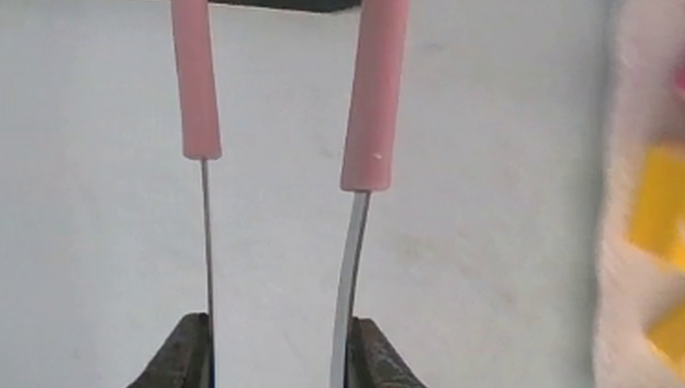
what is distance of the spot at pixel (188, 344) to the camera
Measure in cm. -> 12.1 centimetres
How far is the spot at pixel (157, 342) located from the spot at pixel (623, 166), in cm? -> 23.8 centimetres
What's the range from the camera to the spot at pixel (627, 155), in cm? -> 38.2 centimetres
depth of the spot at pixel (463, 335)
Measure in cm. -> 41.0 centimetres
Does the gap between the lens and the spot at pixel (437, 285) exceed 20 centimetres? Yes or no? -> yes
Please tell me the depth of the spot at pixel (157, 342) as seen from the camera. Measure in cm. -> 37.2 centimetres
